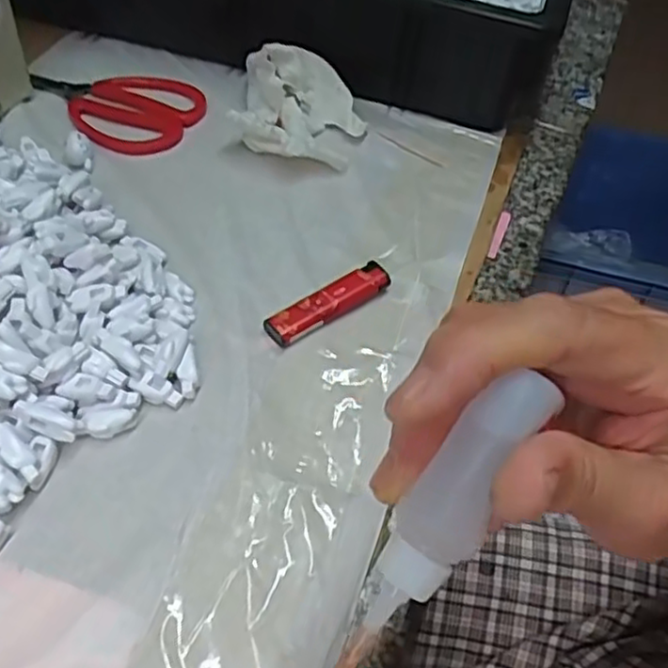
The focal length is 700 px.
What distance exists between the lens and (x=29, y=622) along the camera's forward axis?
0.267m

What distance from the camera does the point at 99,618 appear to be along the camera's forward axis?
27.0cm

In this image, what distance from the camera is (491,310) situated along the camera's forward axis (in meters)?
0.164

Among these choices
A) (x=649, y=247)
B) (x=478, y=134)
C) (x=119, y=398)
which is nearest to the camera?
(x=119, y=398)

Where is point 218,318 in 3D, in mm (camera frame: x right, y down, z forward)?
(-62, -8, 374)

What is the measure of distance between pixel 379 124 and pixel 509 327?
1.262ft

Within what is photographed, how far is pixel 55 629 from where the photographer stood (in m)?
0.266

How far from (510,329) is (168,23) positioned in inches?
19.25

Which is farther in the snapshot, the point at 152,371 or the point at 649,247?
the point at 649,247

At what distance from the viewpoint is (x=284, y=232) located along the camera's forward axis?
0.420 m

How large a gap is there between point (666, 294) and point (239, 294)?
0.942 metres

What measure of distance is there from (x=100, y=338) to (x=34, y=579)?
111 mm

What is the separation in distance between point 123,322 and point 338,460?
4.94 inches

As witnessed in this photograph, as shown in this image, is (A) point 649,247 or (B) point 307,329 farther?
(A) point 649,247

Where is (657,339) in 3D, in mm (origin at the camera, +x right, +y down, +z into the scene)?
(79, 1, 169)

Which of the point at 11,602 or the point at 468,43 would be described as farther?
the point at 468,43

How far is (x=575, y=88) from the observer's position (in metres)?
0.599

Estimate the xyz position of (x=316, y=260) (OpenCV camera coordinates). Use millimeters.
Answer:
(-10, -43, 405)

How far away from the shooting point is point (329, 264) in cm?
40.1

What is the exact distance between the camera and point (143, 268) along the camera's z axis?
369 mm

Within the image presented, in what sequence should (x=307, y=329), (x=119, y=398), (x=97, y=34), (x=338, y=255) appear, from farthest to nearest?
(x=97, y=34) > (x=338, y=255) > (x=307, y=329) > (x=119, y=398)

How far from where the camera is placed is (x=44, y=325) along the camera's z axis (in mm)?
328

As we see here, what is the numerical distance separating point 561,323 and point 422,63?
1.259 ft
